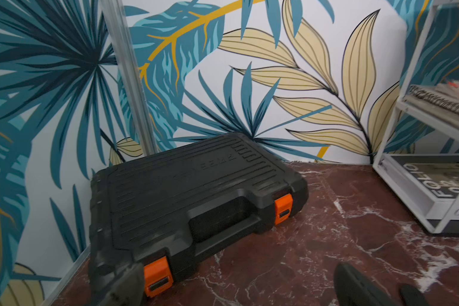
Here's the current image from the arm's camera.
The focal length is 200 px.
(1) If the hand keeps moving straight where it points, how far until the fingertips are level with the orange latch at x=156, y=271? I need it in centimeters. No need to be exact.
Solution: 11cm
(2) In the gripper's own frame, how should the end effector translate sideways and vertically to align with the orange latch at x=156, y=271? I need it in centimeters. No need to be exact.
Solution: left: 11cm, then down: 15cm
